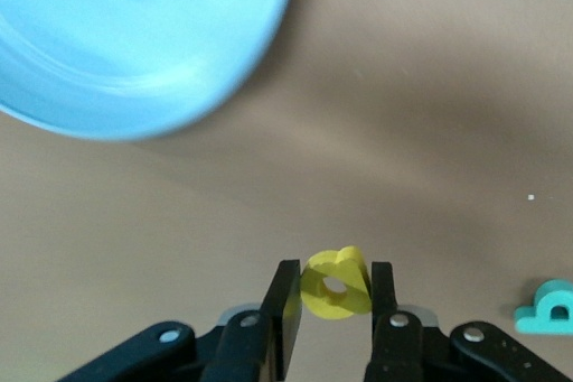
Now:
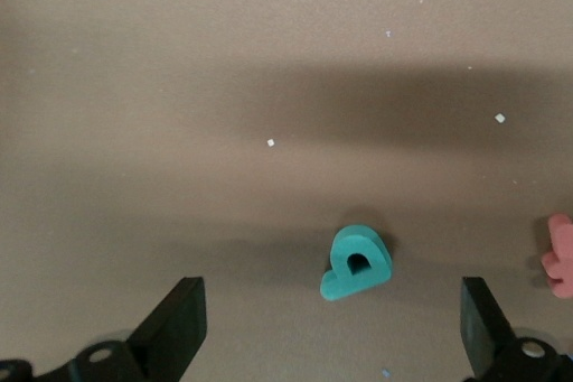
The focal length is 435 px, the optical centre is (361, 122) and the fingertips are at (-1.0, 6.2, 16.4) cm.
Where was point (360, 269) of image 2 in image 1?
[558, 318]
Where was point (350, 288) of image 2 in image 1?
[542, 328]
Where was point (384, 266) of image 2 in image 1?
out of view
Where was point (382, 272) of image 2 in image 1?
out of view
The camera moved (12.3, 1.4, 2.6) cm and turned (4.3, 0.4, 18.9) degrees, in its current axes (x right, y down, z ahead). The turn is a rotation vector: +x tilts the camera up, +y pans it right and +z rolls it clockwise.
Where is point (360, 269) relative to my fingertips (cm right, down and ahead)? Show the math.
In image 1: (558, 318)
Lens distortion: small
Without the rotation = (558, 318) rotated by (-4.3, -0.4, -18.9) degrees = (620, 280)
Parallax in x = 620 - 360 = 260 px
Pixels from centre = 620 - 361 = 259 px
Depth = (focal length · move right - pixels from centre · move ahead) / parallax = (435 · 12.3 - 259 · 2.6) / 260 = (5350.5 - 673.4) / 260 = 4677.1 / 260 = 18.0 cm
Right of the camera = (x - centre x) · depth / focal length = (360 - 361) · 18.0 / 435 = 0.0 cm
Down from the camera = (y - centre y) · depth / focal length = (269 - 122) · 18.0 / 435 = 6.1 cm
Offset = (right, down, depth) - fingertips = (0.0, 6.1, 18.0) - (-1.0, 6.2, 16.4) = (1.0, -0.1, 1.6) cm
Between the fingers? no
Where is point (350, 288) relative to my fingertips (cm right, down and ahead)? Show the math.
In image 1: (542, 328)
Lens distortion: small
Without the rotation = (542, 328) rotated by (-4.3, -0.4, -18.9) degrees = (609, 295)
Parallax in x = 609 - 350 = 259 px
Pixels from centre = 609 - 361 = 248 px
Depth = (focal length · move right - pixels from centre · move ahead) / parallax = (435 · 12.3 - 248 · 2.6) / 259 = (5350.5 - 644.8) / 259 = 4705.7 / 259 = 18.2 cm
Right of the camera = (x - centre x) · depth / focal length = (350 - 361) · 18.2 / 435 = -0.5 cm
Down from the camera = (y - centre y) · depth / focal length = (288 - 122) · 18.2 / 435 = 6.9 cm
Offset = (right, down, depth) - fingertips = (-0.5, 6.9, 18.2) - (-1.0, 6.2, 16.4) = (0.5, 0.7, 1.8) cm
Between the fingers? no
